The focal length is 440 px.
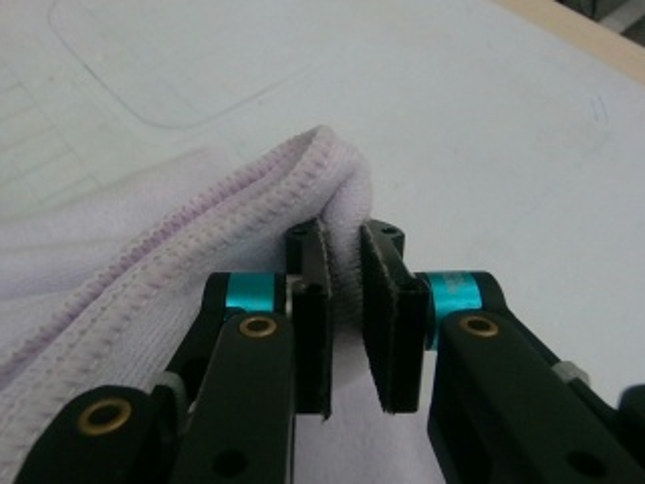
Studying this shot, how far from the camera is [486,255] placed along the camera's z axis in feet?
0.599

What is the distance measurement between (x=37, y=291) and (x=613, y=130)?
0.263 m

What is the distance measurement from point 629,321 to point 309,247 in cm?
14.9

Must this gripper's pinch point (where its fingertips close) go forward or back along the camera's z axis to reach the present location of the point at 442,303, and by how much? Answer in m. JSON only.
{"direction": "back", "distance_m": 0.032}

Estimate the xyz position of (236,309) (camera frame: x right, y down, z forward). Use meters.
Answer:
(-0.015, 0.012, 0.077)

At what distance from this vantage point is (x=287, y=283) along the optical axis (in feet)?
0.269

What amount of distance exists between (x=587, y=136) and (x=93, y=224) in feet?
0.758

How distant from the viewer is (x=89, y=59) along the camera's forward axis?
0.227m

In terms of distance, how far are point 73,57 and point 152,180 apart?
108 mm

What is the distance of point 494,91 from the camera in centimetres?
23.7

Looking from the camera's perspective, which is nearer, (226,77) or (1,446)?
(1,446)

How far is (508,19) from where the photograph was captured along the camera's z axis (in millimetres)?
274

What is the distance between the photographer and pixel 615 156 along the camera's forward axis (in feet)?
0.717

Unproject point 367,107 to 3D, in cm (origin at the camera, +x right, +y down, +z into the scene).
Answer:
(2.3, -6.8, 22.3)

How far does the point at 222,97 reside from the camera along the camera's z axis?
0.219 meters

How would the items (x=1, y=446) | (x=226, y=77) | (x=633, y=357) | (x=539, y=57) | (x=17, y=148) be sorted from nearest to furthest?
(x=1, y=446)
(x=633, y=357)
(x=17, y=148)
(x=226, y=77)
(x=539, y=57)

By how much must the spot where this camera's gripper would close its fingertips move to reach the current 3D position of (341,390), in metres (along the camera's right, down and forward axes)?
(0.004, 0.038, 0.026)

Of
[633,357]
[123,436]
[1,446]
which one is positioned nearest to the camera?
[123,436]

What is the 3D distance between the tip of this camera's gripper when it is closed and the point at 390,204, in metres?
0.087

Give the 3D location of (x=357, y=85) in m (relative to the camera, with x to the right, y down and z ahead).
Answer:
(0.018, -0.082, 0.231)

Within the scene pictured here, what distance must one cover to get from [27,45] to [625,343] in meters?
0.317

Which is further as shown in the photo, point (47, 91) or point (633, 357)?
point (47, 91)

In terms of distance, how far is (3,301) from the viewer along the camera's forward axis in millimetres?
120

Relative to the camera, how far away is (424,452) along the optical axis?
13.5 cm

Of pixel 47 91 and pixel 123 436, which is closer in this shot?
pixel 123 436

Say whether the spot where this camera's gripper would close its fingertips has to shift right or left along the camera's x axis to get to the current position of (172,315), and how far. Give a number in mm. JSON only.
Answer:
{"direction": "left", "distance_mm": 36}

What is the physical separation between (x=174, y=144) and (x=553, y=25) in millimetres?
244
